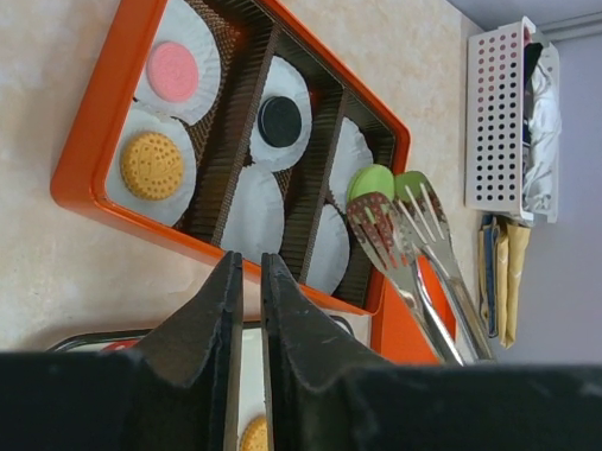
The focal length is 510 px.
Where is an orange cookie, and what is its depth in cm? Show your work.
Position in the image: (152, 169)
Edges: (152, 133), (152, 199)
Size in the image = 199 - 133 = 66 px
Actual size: about 4.7 cm
Depth = focal length * actual size / size in the image = 510 * 4.7 / 66 = 36.3 cm
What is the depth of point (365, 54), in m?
0.590
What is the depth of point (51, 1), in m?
0.326
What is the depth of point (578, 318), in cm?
83.4
